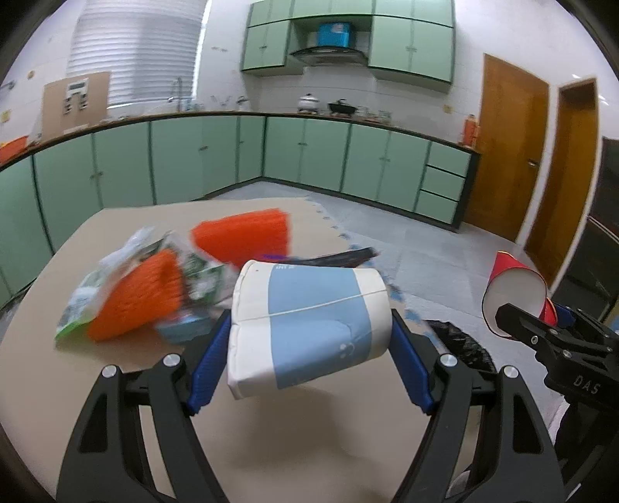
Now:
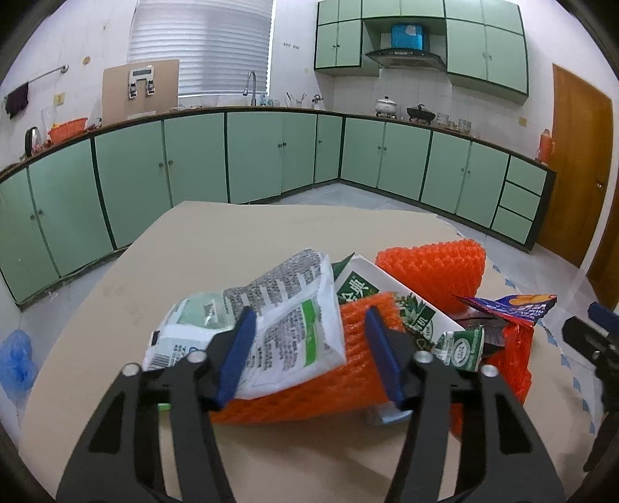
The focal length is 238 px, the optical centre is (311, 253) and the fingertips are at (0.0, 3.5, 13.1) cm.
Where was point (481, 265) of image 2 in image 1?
[280, 227]
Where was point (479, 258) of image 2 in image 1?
[277, 221]
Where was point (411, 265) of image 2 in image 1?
[214, 232]
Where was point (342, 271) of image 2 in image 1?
[162, 243]
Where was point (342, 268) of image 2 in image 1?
[162, 241]
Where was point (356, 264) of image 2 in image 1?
[172, 236]
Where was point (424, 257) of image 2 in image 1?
[224, 225]
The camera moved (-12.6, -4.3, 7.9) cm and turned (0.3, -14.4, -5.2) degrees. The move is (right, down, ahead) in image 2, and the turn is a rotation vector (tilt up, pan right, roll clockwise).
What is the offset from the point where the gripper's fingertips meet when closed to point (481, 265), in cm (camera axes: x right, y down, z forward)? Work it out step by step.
Match in image 1: (280, 227)
Lens distortion: too large to triangulate
Depth by eye ≈ 18.2 cm
Right of the camera ≈ 15.9 cm
Down from the camera ≈ 1.1 cm
Offset = (right, down, depth) − fingertips = (15.9, 1.1, 18.2) − (0.0, 3.5, 13.1) = (15.9, -2.4, 5.1) cm
Would closing now pinch that exact spot? no
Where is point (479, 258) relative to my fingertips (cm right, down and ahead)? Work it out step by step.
Match in image 1: (277, 221)
Lens distortion: too large to triangulate
Depth by eye ≈ 18.2 cm
Right of the camera ≈ 15.7 cm
Down from the camera ≈ 0.5 cm
Offset = (right, down, depth) − fingertips = (15.7, 0.5, 18.2) − (0.0, 3.5, 13.1) = (15.7, -3.0, 5.1) cm
Would closing now pinch that exact spot? no
